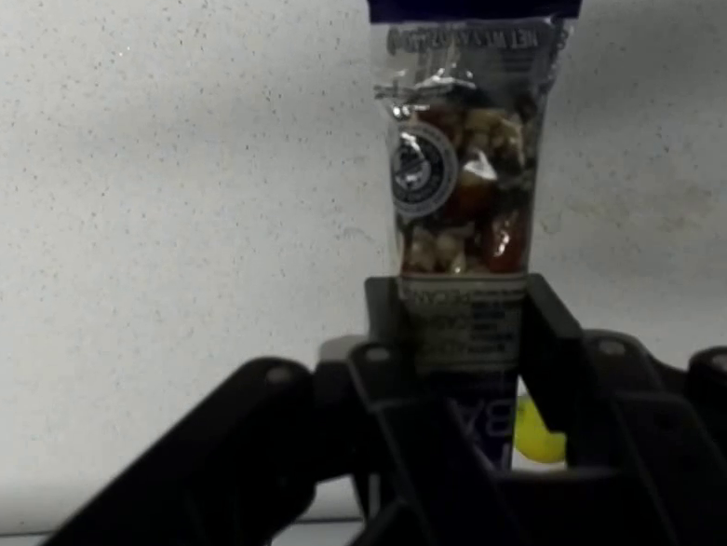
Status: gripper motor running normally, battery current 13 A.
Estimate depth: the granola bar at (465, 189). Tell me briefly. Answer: Measured from the camera, the granola bar at (465, 189) is 142 millimetres away.
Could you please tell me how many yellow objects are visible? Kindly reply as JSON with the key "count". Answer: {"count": 1}
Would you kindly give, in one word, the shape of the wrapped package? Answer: Rectangular
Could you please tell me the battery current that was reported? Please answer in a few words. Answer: 13 A
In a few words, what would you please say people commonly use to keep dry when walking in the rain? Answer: An umbrella or raincoat
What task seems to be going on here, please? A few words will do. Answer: Gripping a packaged snack bar
